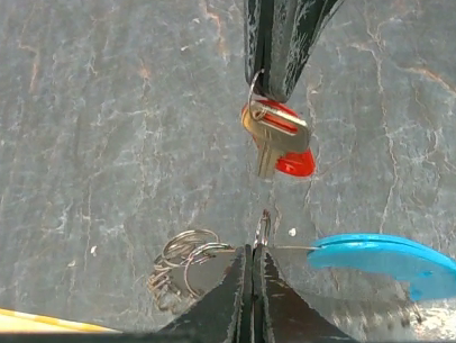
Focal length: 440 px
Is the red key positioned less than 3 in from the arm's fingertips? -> Yes.
